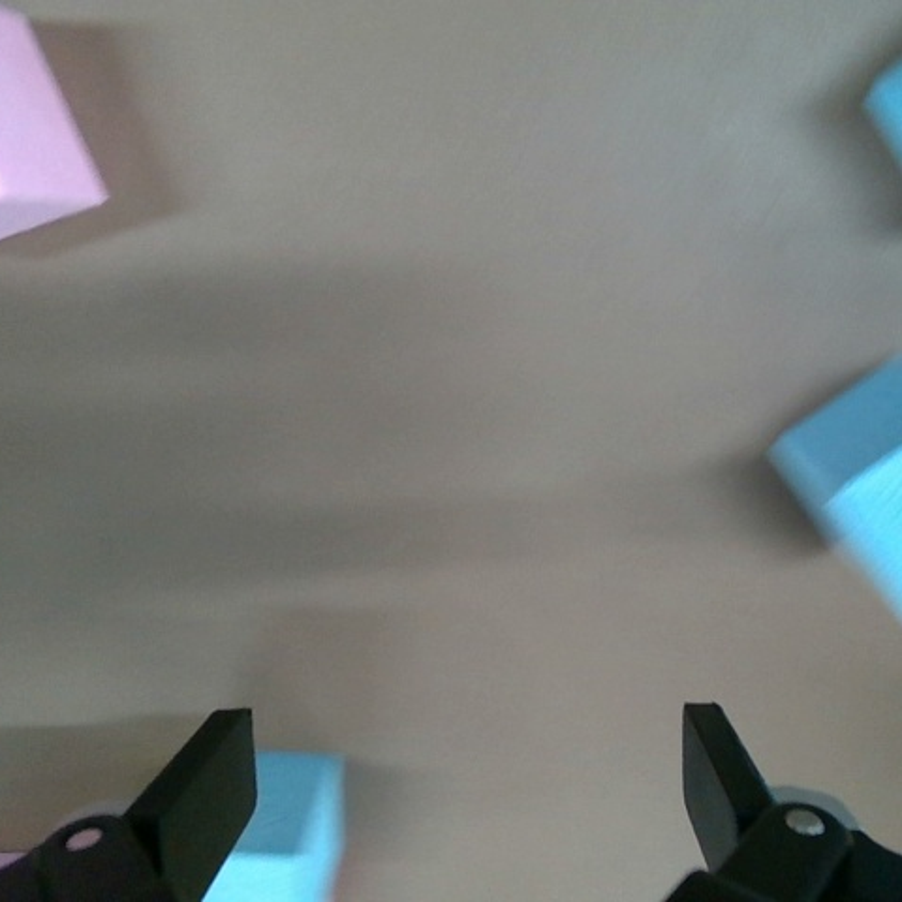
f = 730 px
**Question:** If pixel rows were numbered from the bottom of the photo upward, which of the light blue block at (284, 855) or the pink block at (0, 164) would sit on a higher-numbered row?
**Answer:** The pink block

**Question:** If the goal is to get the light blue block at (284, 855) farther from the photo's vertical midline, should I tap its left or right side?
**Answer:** Right

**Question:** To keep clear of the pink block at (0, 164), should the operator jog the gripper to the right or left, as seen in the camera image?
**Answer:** Right

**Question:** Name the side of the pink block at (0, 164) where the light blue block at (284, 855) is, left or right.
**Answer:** Right

